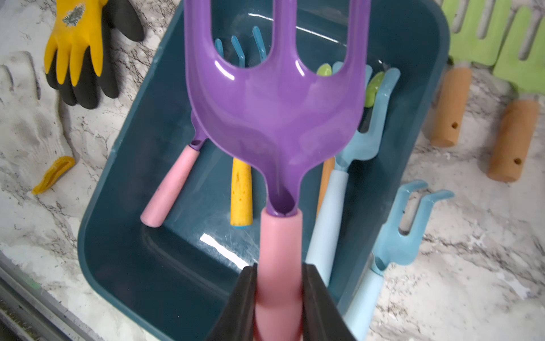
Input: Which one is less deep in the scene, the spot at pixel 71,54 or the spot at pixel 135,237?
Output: The spot at pixel 135,237.
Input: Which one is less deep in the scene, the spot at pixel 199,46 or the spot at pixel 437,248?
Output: The spot at pixel 199,46.
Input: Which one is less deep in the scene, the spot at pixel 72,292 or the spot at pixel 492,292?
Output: The spot at pixel 492,292.
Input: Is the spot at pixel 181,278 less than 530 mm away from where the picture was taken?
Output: Yep.
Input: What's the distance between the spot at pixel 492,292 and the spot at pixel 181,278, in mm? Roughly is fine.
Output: 339 mm.
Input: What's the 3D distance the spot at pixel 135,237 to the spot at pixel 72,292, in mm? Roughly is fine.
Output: 147 mm.
